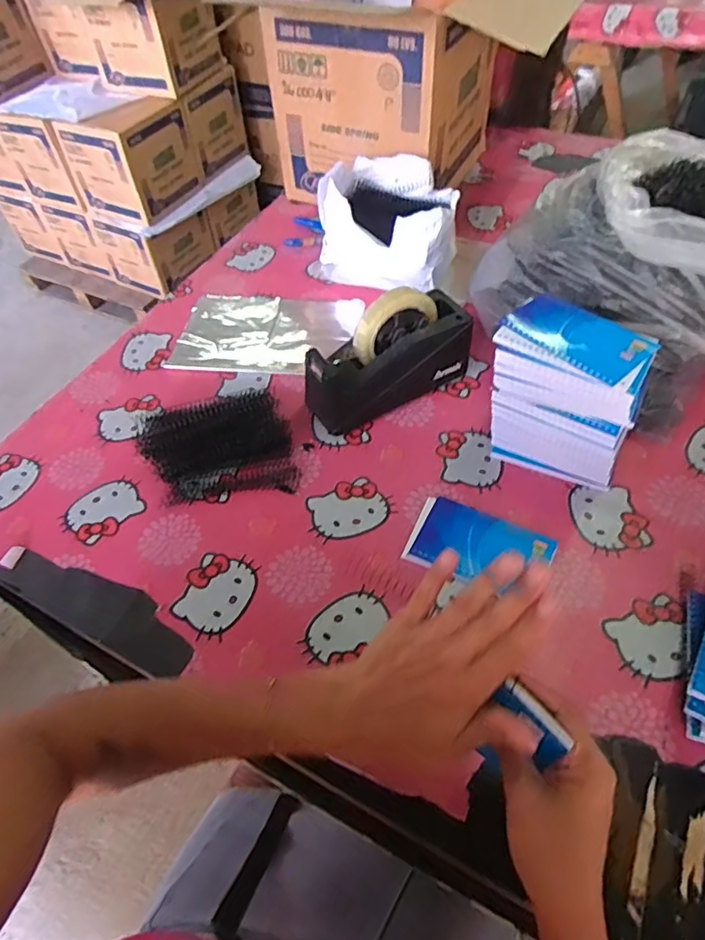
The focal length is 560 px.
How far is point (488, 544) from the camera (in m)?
0.566
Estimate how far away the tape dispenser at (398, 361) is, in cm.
66.2
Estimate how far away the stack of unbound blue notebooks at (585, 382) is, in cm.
58.9
